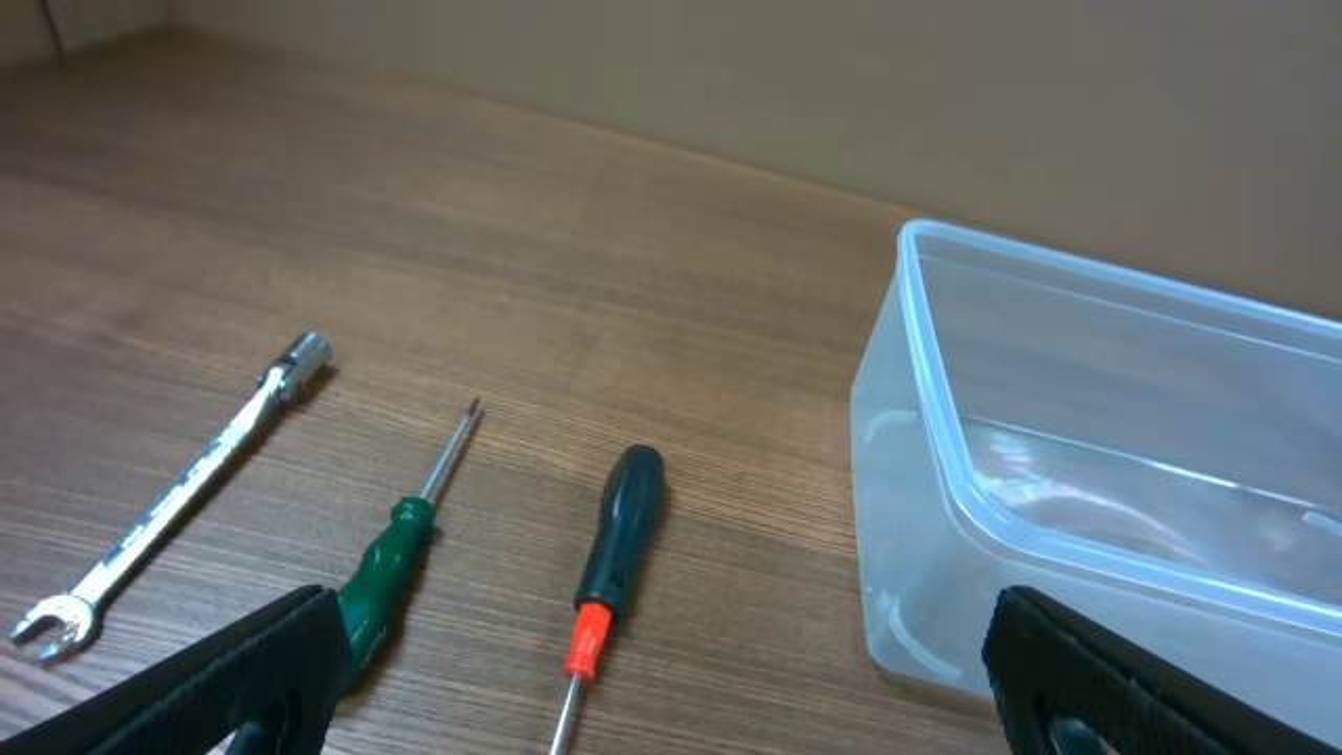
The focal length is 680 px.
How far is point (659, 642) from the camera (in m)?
0.237
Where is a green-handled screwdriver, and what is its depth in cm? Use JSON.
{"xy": [374, 588], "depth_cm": 22.1}
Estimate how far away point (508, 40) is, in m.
0.557
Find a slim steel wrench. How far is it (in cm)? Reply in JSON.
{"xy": [72, 609], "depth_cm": 20.5}
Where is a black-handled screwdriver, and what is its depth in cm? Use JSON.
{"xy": [636, 483], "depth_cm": 27.0}
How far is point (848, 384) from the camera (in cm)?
37.1
